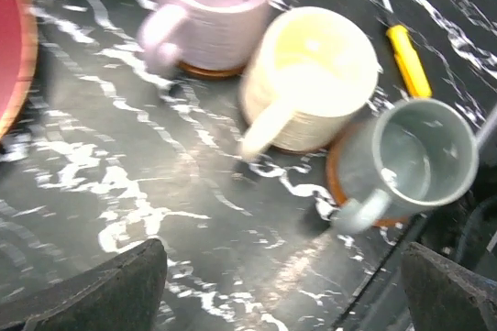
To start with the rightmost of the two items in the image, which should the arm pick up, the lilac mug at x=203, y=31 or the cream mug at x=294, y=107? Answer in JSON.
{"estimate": "the cream mug"}
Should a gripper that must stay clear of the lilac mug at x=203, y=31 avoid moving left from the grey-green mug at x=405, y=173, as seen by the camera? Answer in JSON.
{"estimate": "yes"}
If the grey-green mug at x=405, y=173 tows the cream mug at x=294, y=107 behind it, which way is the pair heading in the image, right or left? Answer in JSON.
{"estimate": "right"}
